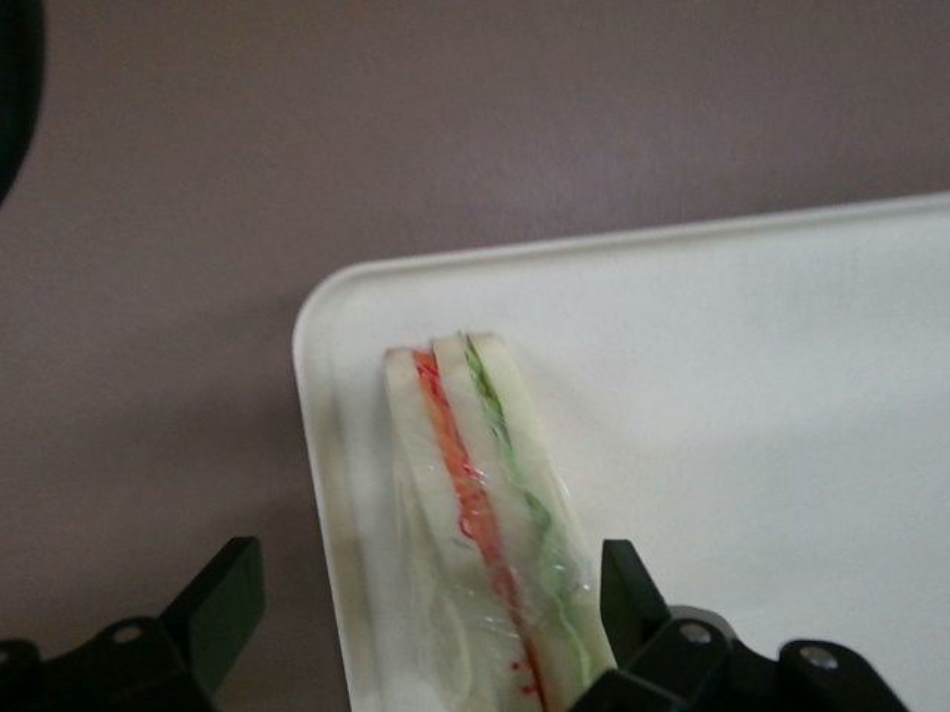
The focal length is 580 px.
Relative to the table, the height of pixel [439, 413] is 39 millimetres.
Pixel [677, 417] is 0 millimetres above the table.
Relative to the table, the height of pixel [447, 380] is 28 millimetres.
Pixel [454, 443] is 49 millimetres above the table.
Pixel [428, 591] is 67 millimetres above the table.
